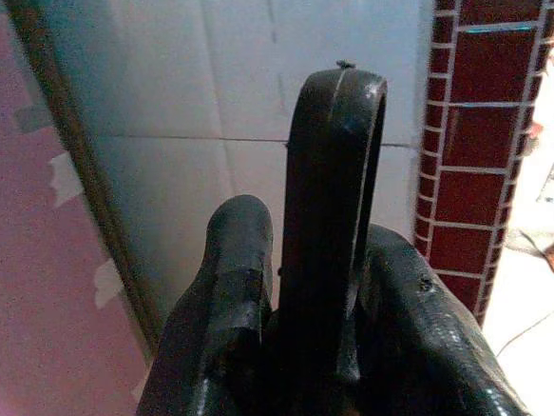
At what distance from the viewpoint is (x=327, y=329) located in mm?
64

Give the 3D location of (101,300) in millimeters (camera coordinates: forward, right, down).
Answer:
(367, -166, 87)

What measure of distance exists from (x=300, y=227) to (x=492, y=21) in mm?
264

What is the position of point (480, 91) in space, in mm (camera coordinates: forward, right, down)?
(273, 145, -83)

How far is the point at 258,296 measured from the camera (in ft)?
0.213

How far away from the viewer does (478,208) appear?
31.4cm

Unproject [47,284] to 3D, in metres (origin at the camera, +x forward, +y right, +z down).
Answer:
(0.310, -0.183, 0.060)

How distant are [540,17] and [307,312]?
27.4 cm

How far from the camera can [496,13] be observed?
0.247 metres

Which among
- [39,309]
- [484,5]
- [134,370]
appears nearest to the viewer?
[484,5]

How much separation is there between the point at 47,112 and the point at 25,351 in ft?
0.611

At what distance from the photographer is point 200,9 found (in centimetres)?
32.6

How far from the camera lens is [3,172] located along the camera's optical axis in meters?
0.275

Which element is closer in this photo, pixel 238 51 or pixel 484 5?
pixel 484 5

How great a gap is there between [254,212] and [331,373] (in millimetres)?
39

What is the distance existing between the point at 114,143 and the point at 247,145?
6.84 inches

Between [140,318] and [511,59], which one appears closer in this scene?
[511,59]

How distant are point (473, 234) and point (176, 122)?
0.992 ft

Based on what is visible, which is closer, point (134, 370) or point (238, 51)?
point (238, 51)

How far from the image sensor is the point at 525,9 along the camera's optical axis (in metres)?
0.241

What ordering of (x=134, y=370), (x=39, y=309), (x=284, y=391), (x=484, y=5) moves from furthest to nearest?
(x=134, y=370), (x=39, y=309), (x=484, y=5), (x=284, y=391)

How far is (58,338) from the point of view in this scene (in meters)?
0.322

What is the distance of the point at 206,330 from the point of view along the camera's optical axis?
0.059 metres
